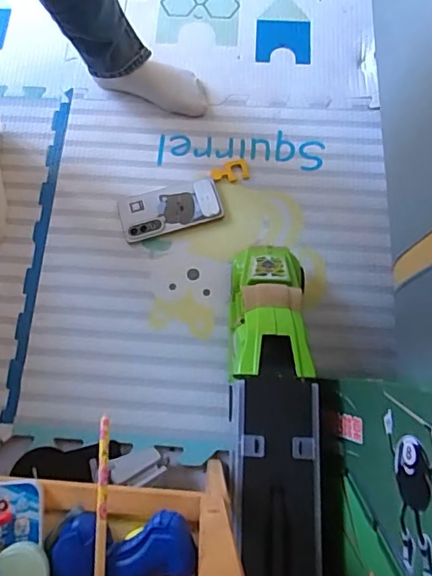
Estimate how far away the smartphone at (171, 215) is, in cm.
82.2
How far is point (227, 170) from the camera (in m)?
0.841
